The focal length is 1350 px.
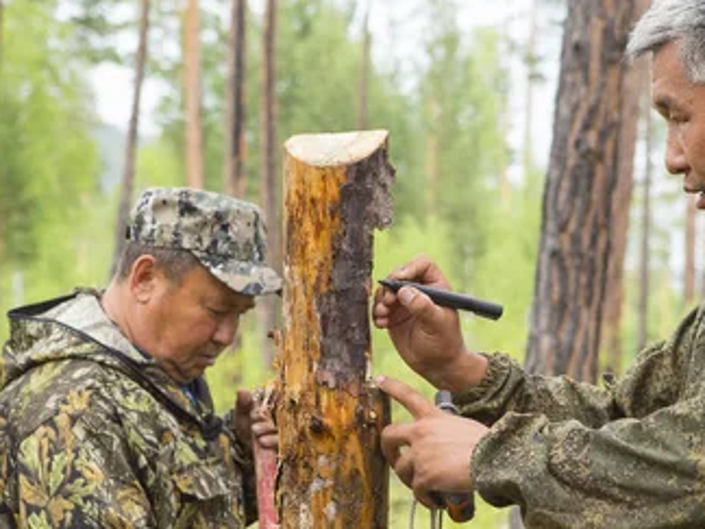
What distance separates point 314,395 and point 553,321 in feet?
12.0

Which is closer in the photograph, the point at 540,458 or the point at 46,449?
the point at 540,458

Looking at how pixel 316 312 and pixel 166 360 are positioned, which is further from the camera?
pixel 166 360

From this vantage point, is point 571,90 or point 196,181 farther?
point 196,181

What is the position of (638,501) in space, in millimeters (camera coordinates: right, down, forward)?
(547, 454, 2614)

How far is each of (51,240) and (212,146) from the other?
214 inches

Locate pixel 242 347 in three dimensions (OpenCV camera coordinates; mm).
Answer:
(-1452, 1093, 17790)

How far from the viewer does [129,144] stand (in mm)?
16788

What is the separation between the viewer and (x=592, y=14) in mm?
6494

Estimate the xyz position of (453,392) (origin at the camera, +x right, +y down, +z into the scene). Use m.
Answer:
(0.26, 0.33, 3.44)

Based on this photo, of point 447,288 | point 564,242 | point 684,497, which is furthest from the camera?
point 564,242

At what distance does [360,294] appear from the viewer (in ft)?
9.76

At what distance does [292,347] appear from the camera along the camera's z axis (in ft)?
9.82

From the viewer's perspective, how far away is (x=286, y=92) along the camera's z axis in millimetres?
27984

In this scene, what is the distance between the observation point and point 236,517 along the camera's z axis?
148 inches

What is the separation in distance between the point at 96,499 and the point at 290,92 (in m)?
25.1

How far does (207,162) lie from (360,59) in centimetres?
477

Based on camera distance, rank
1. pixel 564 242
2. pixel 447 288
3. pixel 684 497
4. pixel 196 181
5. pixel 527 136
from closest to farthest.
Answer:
1. pixel 684 497
2. pixel 447 288
3. pixel 564 242
4. pixel 196 181
5. pixel 527 136

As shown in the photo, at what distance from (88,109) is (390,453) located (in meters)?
40.3

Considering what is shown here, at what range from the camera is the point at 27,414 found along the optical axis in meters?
3.43

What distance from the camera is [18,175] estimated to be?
22.6 m

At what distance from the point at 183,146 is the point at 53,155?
9.45 ft

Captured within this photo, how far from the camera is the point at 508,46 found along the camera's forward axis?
41.2 m
